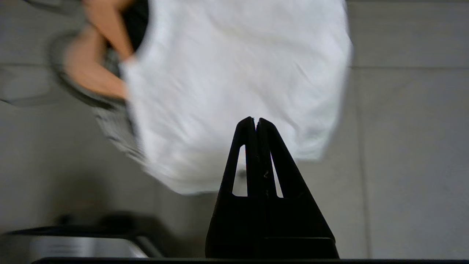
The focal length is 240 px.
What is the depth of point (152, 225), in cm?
65.8
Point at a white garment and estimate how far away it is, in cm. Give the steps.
Pixel: (240, 59)
Edge pixels: (129, 96), (341, 96)
Span in the image = 341 - 129 = 212 px
Physical span: about 30.8 cm
Distance from the camera = focal length * physical span / span in the image = 240 * 30.8 / 212 = 34.9 cm
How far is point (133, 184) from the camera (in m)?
0.684
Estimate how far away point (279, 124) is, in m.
0.355
